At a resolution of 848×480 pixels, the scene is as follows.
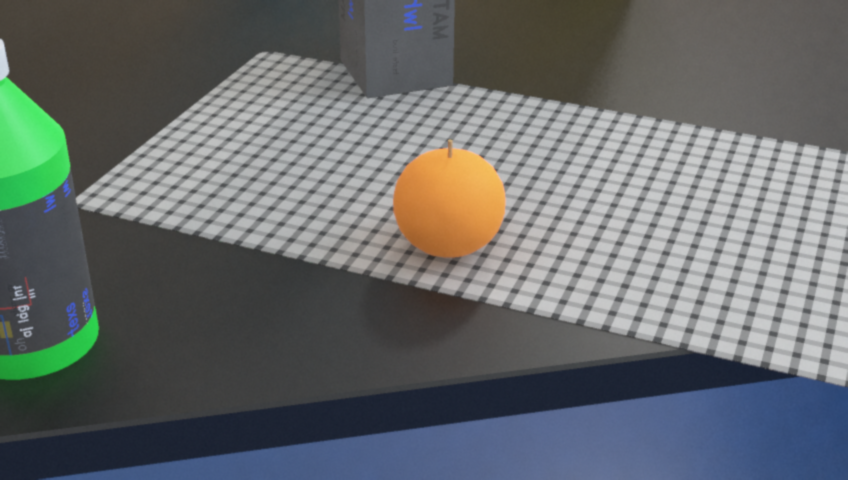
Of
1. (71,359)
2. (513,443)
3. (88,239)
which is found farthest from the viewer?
(513,443)

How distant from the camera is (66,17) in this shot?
3.233 ft

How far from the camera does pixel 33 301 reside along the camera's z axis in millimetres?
576

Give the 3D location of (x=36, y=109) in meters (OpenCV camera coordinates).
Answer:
(-0.179, -0.060, 0.561)

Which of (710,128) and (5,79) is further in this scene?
(710,128)

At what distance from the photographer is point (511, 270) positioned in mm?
677

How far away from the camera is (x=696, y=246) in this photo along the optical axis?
0.698 metres

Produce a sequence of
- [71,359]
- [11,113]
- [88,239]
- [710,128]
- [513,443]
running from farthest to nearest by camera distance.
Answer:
[513,443] → [710,128] → [88,239] → [71,359] → [11,113]

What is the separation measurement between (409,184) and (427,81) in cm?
22.2

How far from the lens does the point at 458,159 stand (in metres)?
0.664

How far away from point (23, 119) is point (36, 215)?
1.74 inches

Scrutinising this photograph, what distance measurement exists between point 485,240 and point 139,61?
0.373 metres

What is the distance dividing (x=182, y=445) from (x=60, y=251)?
0.109 metres

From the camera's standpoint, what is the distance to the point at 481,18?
38.81 inches

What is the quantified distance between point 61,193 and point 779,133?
1.581ft

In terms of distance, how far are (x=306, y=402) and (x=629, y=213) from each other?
9.80 inches

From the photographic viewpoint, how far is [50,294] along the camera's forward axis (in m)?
0.580

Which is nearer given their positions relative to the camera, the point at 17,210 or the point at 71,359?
the point at 17,210

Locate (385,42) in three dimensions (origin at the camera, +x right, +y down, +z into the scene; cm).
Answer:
(-2.7, -13.7, 84.1)

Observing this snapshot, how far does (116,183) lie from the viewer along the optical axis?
0.757 m

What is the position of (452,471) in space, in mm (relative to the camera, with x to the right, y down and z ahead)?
(35, 285, 1494)

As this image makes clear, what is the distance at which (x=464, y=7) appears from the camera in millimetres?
1006
